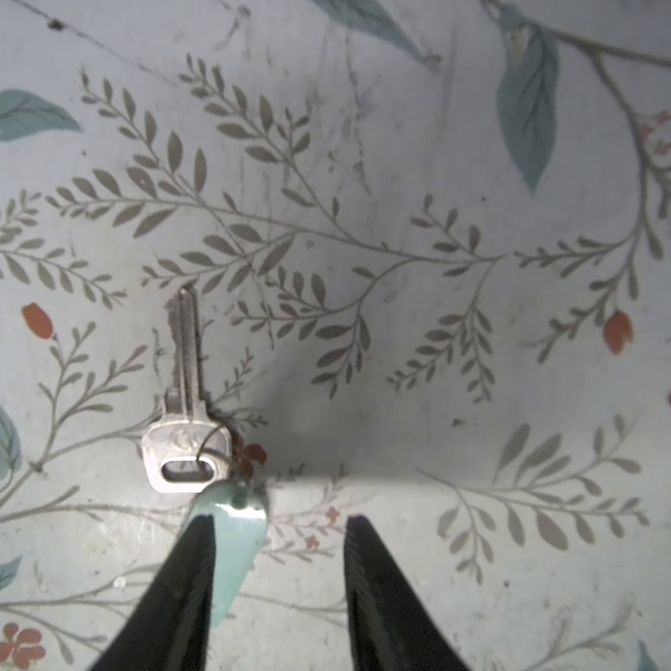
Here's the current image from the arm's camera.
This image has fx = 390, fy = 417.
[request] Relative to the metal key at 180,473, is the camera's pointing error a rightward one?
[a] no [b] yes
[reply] b
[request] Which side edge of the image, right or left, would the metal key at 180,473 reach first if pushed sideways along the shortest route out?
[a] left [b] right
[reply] a
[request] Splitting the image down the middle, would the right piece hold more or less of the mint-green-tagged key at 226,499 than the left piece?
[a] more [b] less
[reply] b
